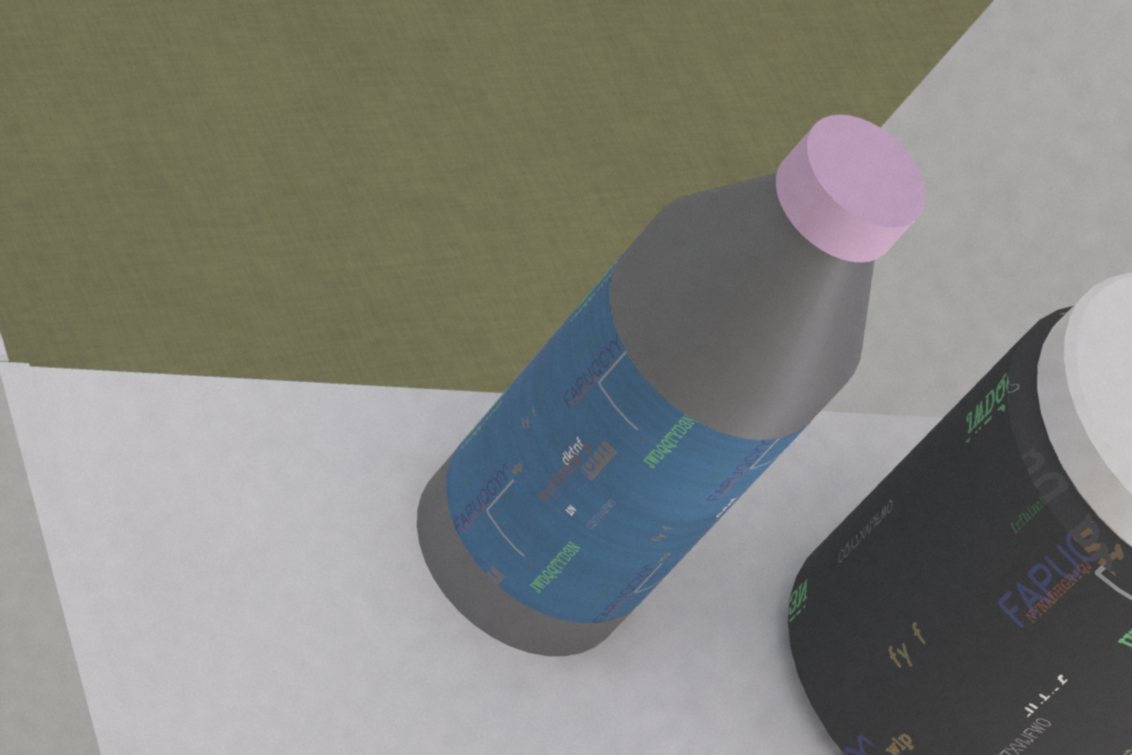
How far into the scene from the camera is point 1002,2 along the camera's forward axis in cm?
148.5

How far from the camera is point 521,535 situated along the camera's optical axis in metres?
1.087

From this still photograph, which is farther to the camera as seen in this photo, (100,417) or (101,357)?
(101,357)

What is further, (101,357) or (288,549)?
(101,357)

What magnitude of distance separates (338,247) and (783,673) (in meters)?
0.972

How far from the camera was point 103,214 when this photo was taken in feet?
6.696

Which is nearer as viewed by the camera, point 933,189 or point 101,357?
point 933,189

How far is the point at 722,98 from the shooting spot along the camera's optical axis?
229.1cm

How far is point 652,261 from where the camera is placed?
104.3 centimetres

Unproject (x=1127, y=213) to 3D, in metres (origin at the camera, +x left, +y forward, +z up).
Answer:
(-0.169, 1.435, 0.050)

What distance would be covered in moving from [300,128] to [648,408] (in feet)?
3.602

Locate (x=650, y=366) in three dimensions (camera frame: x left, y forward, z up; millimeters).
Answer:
(-19, 1044, 2)

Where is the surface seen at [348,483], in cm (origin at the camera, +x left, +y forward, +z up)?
(5.1, 111.5, -2.5)

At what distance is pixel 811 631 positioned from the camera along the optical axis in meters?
1.141

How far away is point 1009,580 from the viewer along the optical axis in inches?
42.76

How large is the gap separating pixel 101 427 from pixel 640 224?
1135 millimetres

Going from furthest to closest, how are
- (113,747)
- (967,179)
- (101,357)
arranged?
(101,357)
(967,179)
(113,747)

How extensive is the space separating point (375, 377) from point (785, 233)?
1.048 m

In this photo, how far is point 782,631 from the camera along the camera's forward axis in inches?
45.60

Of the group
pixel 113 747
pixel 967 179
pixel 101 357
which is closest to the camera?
pixel 113 747

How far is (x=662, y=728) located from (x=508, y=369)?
996mm

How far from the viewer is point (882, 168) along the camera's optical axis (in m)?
1.028

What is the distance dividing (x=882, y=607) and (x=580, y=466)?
9.3cm
